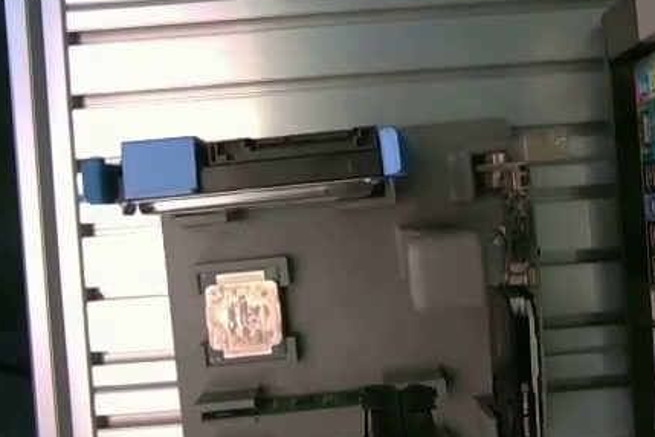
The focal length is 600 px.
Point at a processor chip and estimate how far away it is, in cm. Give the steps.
Location: (245, 327)
Opposite edges: (240, 272), (247, 356)
Span in pixels = √((247 − 240)² + (356 − 272)²) = 84 px
Physical span ≈ 4.9 cm
Distance from the camera = focal length × physical span / span in pixels = 600 × 4.9 / 84 = 35.0 cm
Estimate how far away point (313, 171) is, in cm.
21.9
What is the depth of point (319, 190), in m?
0.226
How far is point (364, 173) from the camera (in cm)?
21.8
